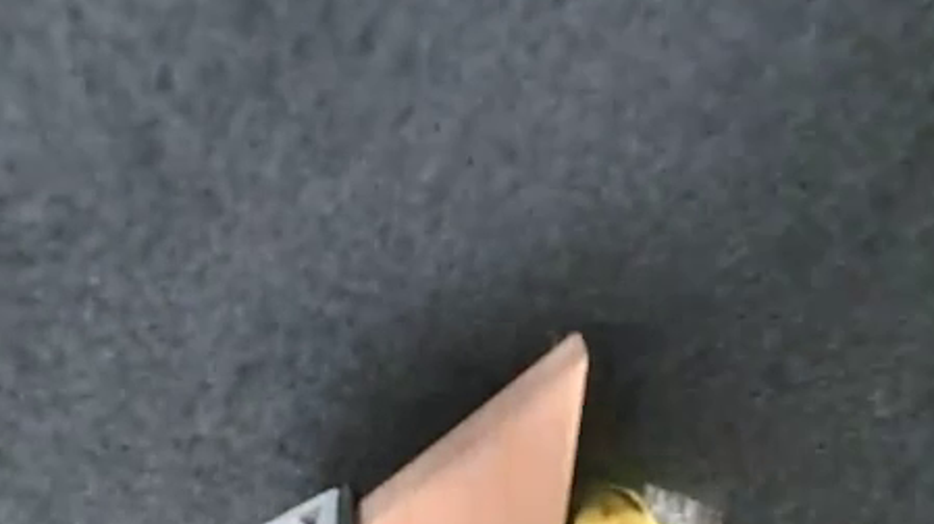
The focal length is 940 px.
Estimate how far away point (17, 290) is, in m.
0.097
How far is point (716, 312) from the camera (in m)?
0.097
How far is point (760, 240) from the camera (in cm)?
9.4
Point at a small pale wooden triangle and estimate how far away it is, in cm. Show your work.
Location: (500, 454)
Edge pixels: (377, 488), (566, 517)
Apparent size = √((566 − 377)² + (517 − 488)²) = 191 px
Real size ≈ 2.2 cm
Distance from the camera = focal length × real size / apparent size = 940 × 2.2 / 191 = 10.8 cm
